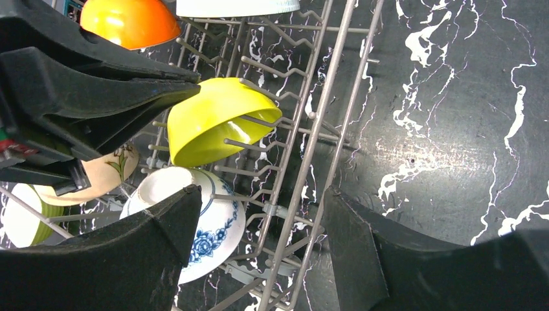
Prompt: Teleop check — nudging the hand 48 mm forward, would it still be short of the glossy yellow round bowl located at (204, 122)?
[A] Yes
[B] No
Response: A

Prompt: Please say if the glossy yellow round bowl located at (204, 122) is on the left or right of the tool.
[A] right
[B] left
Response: B

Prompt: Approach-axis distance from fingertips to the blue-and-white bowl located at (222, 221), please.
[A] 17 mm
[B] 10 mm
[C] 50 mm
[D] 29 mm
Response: D

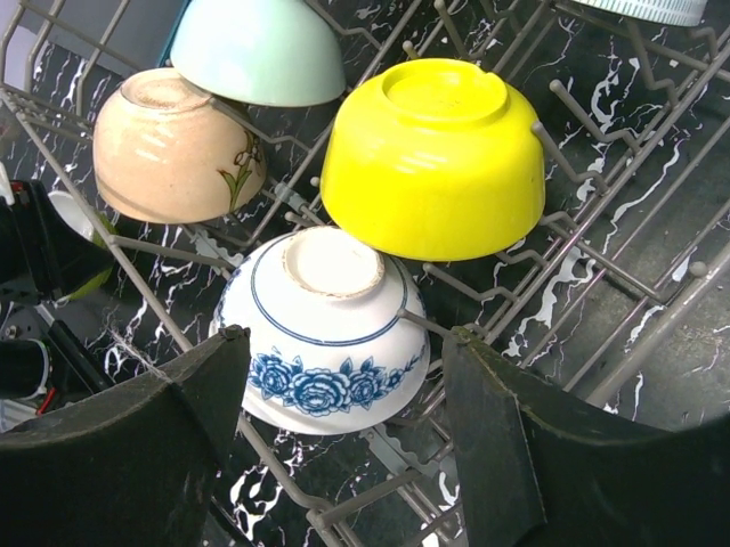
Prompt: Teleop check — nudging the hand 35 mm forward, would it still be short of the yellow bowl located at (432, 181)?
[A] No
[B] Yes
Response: B

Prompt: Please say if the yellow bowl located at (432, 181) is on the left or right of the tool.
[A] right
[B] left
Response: A

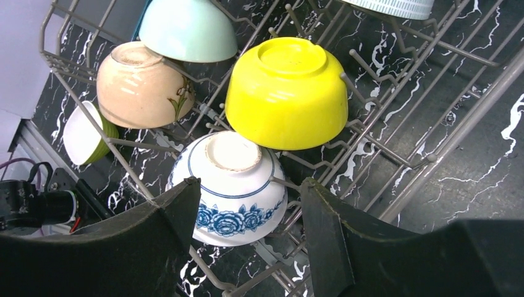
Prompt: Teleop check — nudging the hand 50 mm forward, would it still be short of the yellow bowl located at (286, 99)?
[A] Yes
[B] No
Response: A

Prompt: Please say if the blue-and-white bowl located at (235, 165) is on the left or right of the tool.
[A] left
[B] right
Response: A

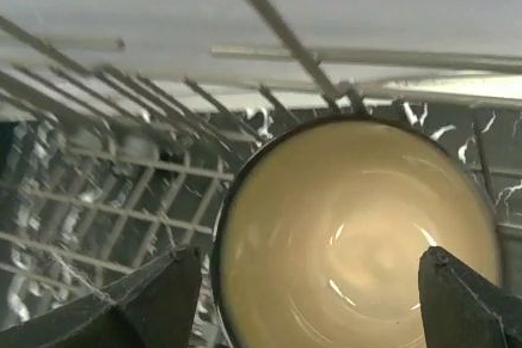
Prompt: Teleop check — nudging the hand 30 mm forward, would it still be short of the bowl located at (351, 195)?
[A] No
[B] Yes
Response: B

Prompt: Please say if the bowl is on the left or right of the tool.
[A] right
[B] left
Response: A

